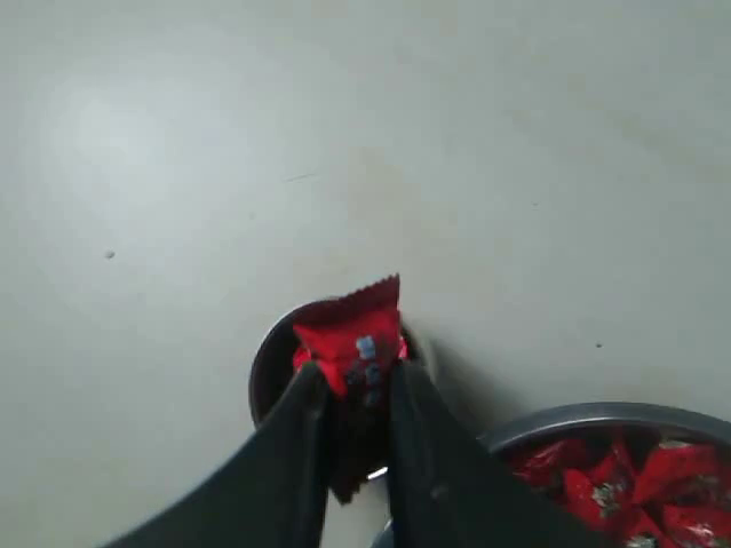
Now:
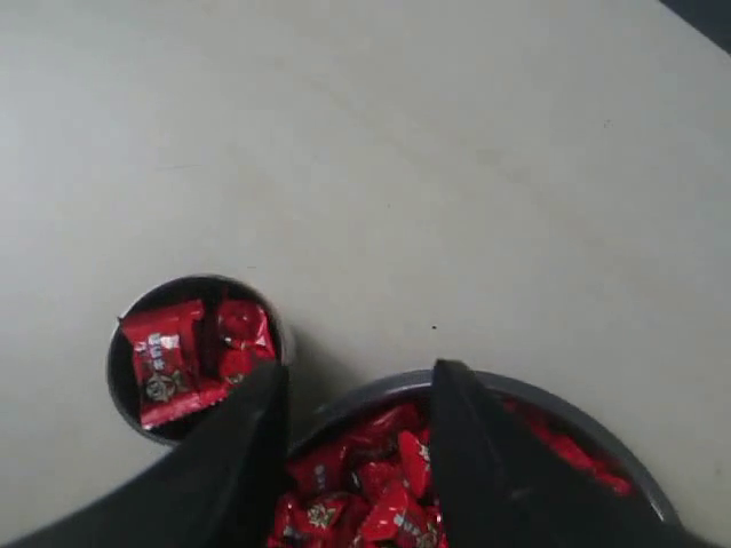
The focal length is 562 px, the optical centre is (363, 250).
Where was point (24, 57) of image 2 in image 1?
[168, 77]
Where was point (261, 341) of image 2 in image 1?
hidden
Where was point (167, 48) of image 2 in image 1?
[299, 53]
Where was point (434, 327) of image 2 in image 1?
[598, 346]
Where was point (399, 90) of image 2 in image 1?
[551, 70]
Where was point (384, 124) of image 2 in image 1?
[534, 110]
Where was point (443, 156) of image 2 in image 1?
[607, 142]
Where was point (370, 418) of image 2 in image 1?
[530, 451]
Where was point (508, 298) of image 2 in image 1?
[697, 309]
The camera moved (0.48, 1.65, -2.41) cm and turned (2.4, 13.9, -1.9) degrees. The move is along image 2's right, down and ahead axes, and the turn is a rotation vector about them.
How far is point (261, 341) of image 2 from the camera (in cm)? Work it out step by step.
Match in image 1: hidden, so can't triangulate
Depth ~ 22.7 cm
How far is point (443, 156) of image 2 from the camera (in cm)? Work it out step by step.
Match in image 1: (607, 142)
Lens distortion: small
Corrected for the turn = (607, 142) rotated by (-2.4, -13.9, 1.9) degrees = (459, 178)
Shift in y = 178 - 156 = 22 px
Pixels from centre = 178 - 250 = -72 px
Depth = (focal length * move down - pixels from centre * move ahead) / shift = (562 * 1.65 - (-72) * (-2.41)) / 22 = (927.3 - 173.52) / 22 = 753.78 / 22 = 34.3 cm
